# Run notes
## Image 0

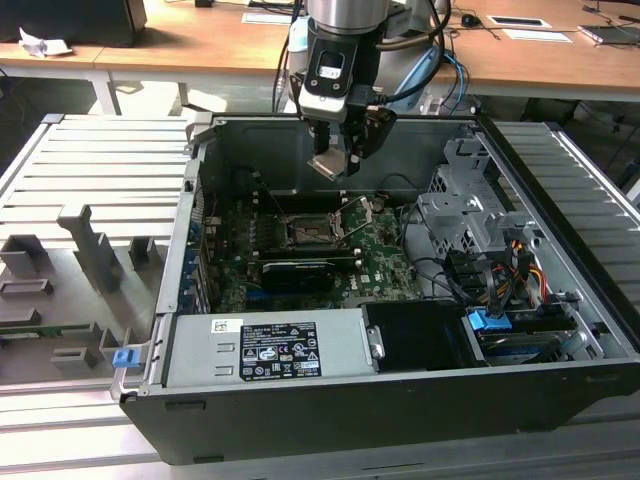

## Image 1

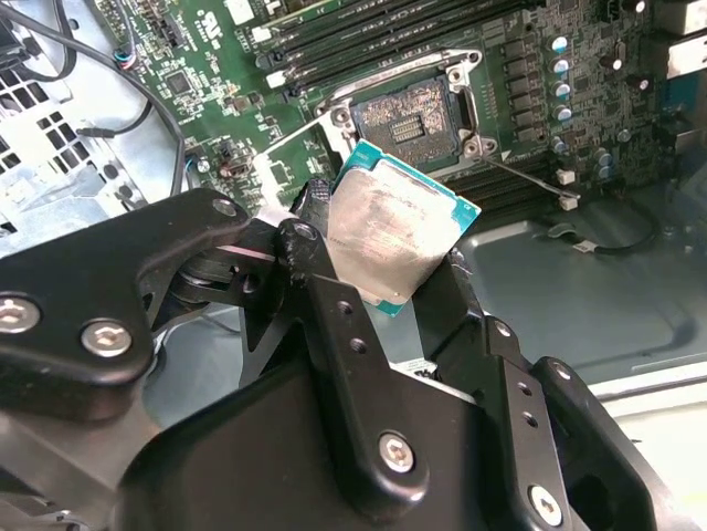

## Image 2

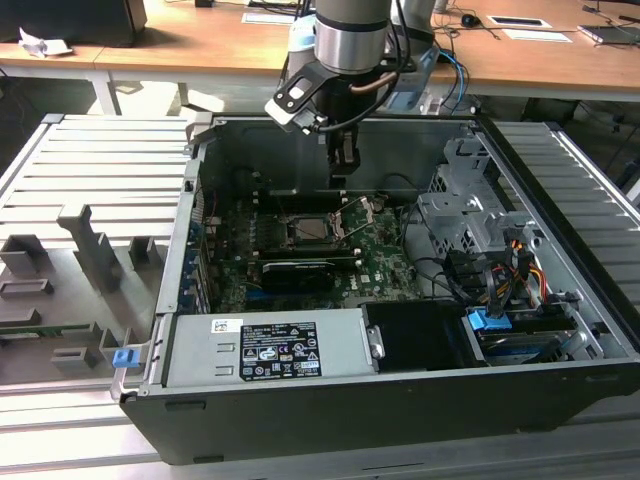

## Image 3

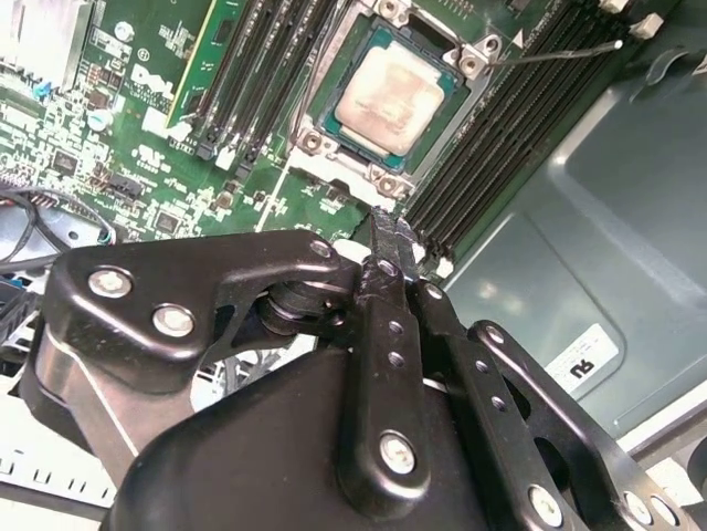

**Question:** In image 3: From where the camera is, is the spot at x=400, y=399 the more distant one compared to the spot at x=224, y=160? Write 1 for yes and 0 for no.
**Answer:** 0

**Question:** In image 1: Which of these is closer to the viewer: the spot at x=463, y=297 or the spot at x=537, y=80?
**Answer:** Pretty sure it's the spot at x=463, y=297.

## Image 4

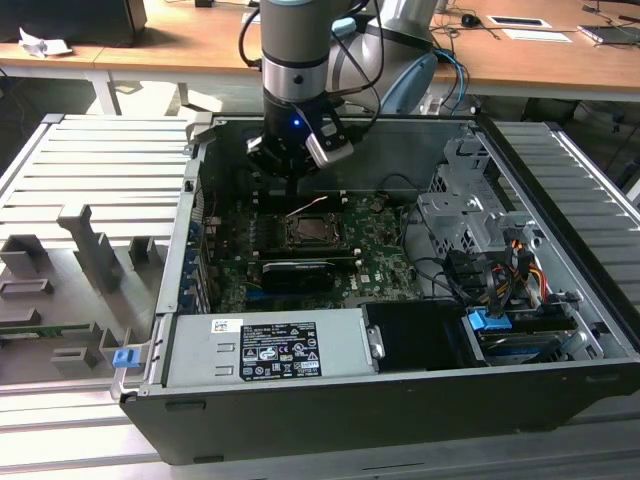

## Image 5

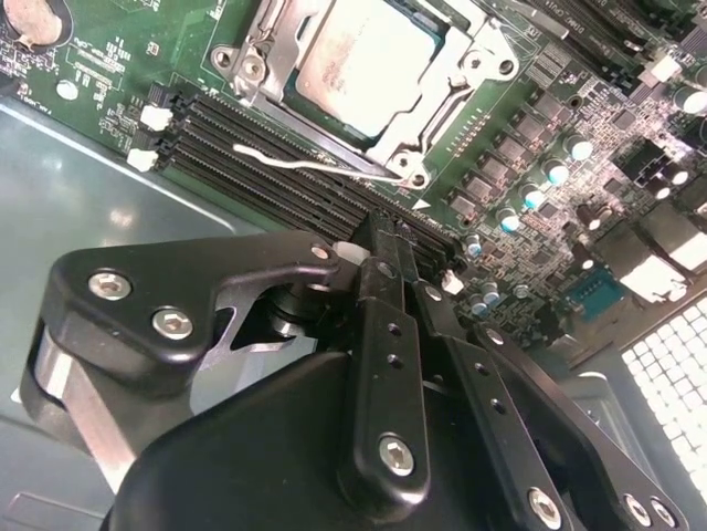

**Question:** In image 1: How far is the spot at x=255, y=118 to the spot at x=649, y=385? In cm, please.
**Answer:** Around 25.2 centimetres, point to point.

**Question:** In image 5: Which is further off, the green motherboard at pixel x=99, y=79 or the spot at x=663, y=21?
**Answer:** The green motherboard at pixel x=99, y=79 is farther.

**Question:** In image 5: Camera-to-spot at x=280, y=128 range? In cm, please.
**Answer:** The spot at x=280, y=128 sits about 18.6 centimetres away.

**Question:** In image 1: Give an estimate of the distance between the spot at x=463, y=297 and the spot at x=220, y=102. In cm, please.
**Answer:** That's roughly 20.9 centimetres.

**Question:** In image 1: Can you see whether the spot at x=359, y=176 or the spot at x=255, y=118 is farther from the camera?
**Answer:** The spot at x=255, y=118 is the farther one.

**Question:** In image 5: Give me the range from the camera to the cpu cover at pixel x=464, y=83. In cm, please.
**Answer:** The depth is 16.6 centimetres.

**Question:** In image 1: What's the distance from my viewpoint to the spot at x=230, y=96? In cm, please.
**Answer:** I'd say 26.5 centimetres.

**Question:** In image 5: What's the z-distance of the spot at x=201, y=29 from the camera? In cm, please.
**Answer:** The depth is 16.5 centimetres.

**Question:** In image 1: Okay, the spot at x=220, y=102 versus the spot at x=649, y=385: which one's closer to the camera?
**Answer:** Pretty sure it's the spot at x=649, y=385.

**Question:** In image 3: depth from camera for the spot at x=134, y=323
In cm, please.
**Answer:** Estimated at 6.5 centimetres.

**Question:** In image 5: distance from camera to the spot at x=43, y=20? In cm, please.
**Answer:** Around 16.1 centimetres.

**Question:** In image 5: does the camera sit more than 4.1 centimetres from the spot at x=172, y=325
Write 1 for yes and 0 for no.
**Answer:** 1

